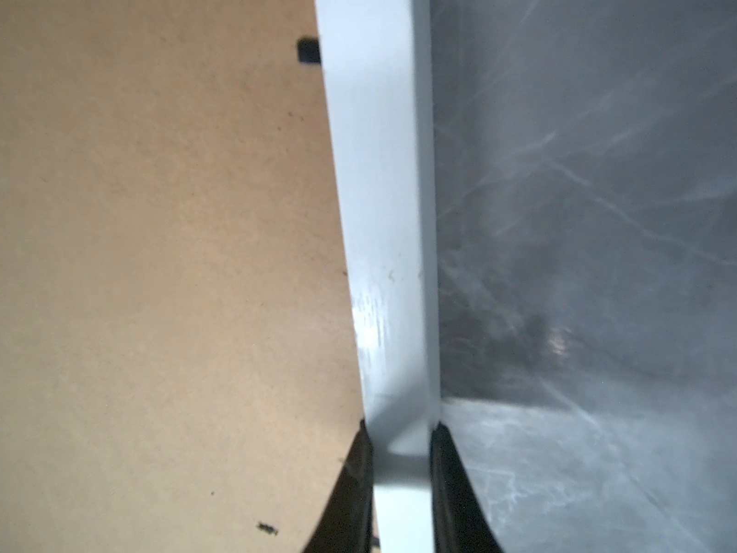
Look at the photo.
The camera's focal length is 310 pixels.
Prompt: Going by depth from the camera, is the surface at (506, 68) the nearer one relative to the surface at (180, 118)?
Response: yep

Prompt: What's the distance to the surface at (279, 421) from the camera position (m)? Roughly is fine.
Response: 0.13m

Prompt: What's the depth of the surface at (528, 379) in this frame (m)? Roughly is fine.
Response: 0.09m

Prompt: How far is the surface at (256, 90) from where the picture was taken (m)? Roughly is fine.
Response: 0.09m

